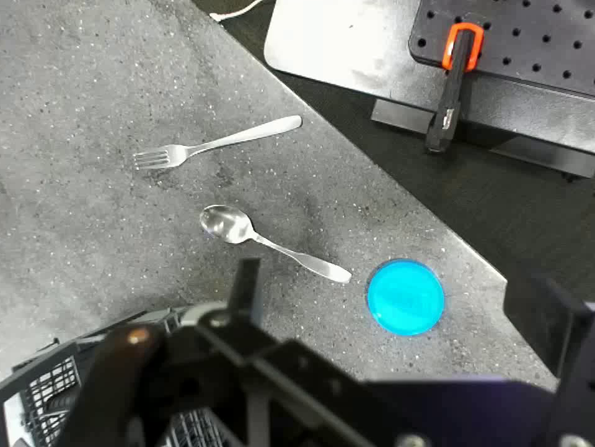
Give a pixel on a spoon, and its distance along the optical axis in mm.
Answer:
<318, 266>, 468 millimetres
